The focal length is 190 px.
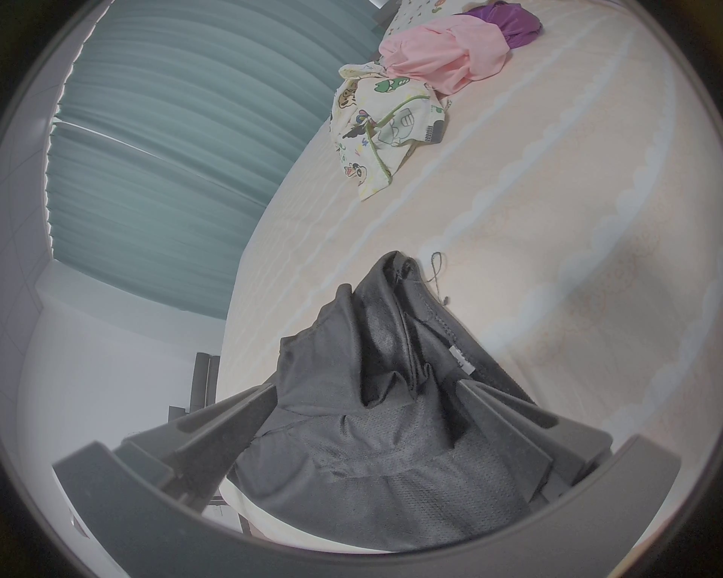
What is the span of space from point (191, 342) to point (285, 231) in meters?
2.236

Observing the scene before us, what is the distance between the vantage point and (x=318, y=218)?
332 mm

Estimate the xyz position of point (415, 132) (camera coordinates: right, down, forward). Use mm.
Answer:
(59, -167, 170)

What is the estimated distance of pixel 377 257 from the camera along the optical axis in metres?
0.184

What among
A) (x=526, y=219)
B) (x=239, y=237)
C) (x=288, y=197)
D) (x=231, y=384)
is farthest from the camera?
(x=239, y=237)

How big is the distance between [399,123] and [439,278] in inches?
7.19

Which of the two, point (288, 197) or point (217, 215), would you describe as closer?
point (288, 197)

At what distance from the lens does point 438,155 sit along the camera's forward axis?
164 millimetres

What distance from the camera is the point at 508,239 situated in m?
0.101

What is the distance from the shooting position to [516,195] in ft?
0.333

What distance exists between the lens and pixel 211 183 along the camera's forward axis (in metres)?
1.170

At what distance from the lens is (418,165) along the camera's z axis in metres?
0.182

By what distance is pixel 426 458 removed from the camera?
8.3 cm

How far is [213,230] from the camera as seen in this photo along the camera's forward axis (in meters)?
1.447

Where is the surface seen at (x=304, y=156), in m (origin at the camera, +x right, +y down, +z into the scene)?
(-0.278, -0.645, 0.821)

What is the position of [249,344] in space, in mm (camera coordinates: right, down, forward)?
(-276, 136, 435)

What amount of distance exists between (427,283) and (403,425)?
0.311 ft

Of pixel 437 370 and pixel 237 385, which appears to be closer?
pixel 437 370

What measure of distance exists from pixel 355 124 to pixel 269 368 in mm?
432

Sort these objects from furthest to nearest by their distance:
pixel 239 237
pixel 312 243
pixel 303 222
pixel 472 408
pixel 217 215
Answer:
pixel 239 237
pixel 217 215
pixel 303 222
pixel 312 243
pixel 472 408

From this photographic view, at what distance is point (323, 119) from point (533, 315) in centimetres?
162.2

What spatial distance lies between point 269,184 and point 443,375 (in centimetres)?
168.5

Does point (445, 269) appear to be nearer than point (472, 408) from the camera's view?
No
